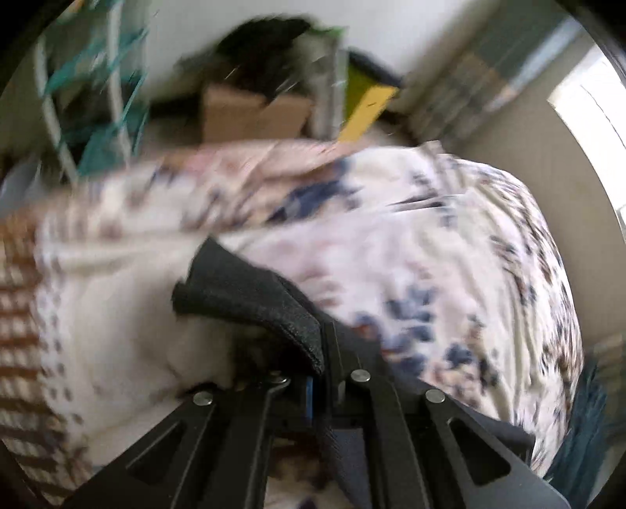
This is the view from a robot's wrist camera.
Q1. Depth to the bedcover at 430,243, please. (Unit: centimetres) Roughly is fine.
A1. It's 28 cm away.

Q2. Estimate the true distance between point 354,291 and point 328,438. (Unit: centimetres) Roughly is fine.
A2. The distance is about 14 cm.

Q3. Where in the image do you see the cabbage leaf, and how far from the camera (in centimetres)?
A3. I don't see any cabbage leaf in this image.

